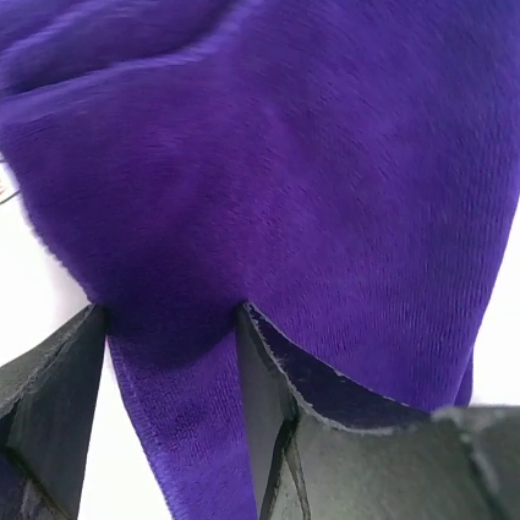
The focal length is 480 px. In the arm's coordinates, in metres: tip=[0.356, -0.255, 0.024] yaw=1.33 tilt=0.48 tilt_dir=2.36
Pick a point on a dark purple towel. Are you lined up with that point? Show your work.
Dark purple towel: at (283, 121)
Where the gripper would land: (171, 309)
Gap right in the image: about 0.035 m
Gap up in the image: about 0.055 m
Image right, in the arm's axes = (cos(yaw), sin(yaw)) = (cos(1.33), sin(1.33)) = (0.238, 0.971)
Image up, in the arm's axes = (-sin(yaw), cos(yaw)) = (-0.971, 0.238)
Move = gap right * image right + gap up * image up = 0.035 * (0.238, 0.971) + 0.055 * (-0.971, 0.238) = (-0.045, 0.047) m
New position = tip + move = (0.356, -0.255) + (-0.045, 0.047) = (0.311, -0.208) m
Distance to move = sqrt((-0.045)^2 + 0.047^2) = 0.065 m
Lined up (within 0.02 m)? 0.065 >= 0.02, so no
